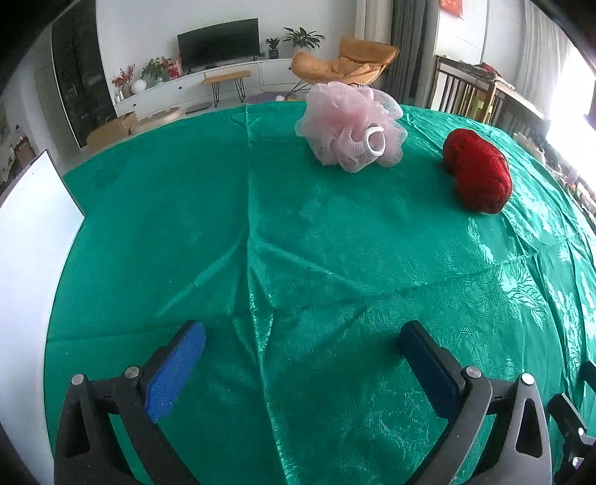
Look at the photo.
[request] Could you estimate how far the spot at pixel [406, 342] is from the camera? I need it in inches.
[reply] 3.8 inches
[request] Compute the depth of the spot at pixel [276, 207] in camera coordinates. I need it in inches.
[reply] 6.4 inches
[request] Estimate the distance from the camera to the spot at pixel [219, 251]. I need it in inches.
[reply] 5.5 inches
